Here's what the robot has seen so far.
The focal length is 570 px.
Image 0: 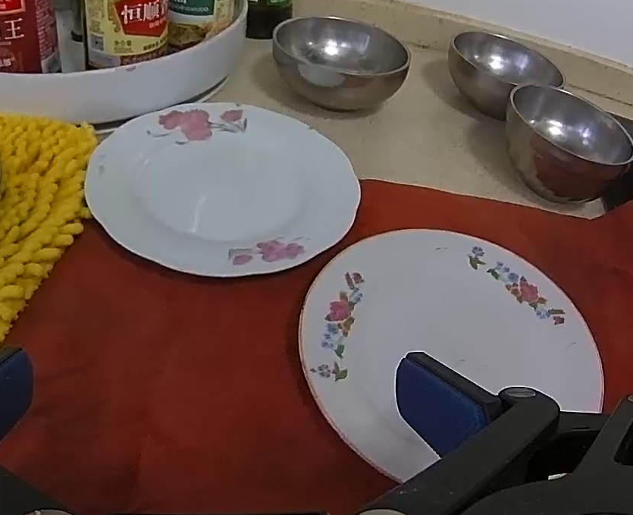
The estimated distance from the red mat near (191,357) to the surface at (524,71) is 41 cm.
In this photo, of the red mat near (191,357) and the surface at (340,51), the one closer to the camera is the red mat near (191,357).
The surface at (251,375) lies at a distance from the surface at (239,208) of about 12 cm.
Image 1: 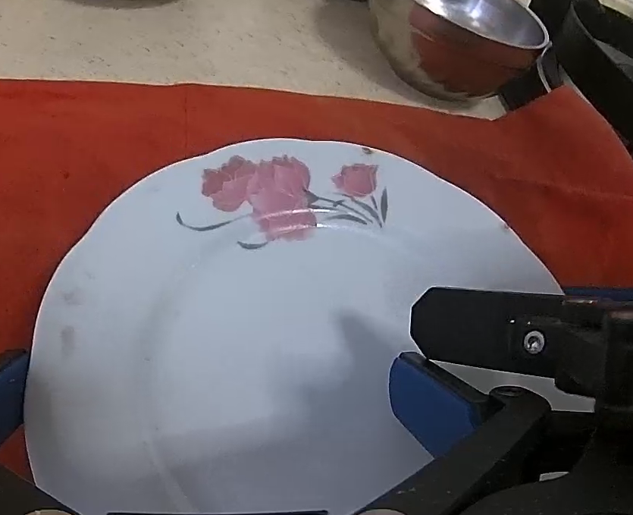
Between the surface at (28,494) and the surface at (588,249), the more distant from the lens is the surface at (588,249).
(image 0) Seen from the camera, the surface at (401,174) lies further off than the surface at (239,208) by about 6 cm.
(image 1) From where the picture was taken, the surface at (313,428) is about 14 cm away.
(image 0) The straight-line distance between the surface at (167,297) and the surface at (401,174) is 20 cm.
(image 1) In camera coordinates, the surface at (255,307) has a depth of 15 cm.
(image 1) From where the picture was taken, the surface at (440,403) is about 12 cm away.
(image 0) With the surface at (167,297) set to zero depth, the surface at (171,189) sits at 5 cm.
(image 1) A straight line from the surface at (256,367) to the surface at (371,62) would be 23 cm long.
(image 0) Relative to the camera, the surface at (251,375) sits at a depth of 27 cm.
